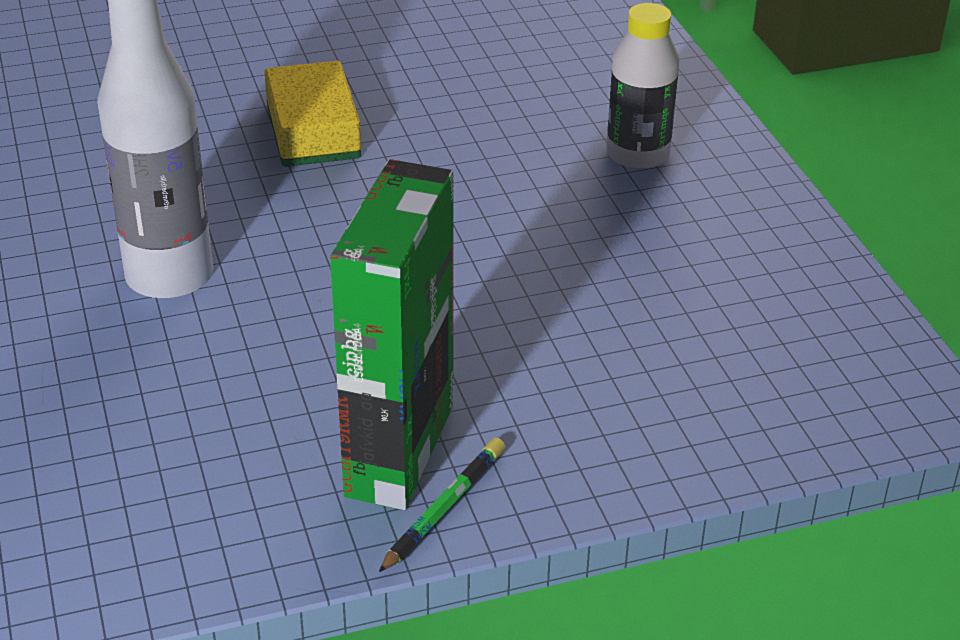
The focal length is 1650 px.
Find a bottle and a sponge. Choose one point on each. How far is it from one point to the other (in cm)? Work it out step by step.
Bottle: at (643, 90), depth ~ 119.1 cm
Sponge: at (312, 113), depth ~ 122.5 cm
Difference in the image plane ~ 24.2 cm
Depth difference = 122.5 - 119.1 = 3.4 cm
Straight-line distance = sqrt(difference in the image plane**2 + depth difference**2) = sqrt(24.2**2 + 3.4**2) = 24.4 cm
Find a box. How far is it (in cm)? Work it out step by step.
Position in the image: (394, 331)
Edge pixels: (392, 159), (392, 507)
Size in pixels = 507 - 159 = 348 px
Actual size ~ 20.0 cm
Distance = focal length * actual size / size in pixels = 1650 * 20.0 / 348 = 94.8 cm
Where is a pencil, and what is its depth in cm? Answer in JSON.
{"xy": [443, 503], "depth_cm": 94.6}
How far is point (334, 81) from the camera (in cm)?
126.1
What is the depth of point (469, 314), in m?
1.096
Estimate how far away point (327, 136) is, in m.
1.220
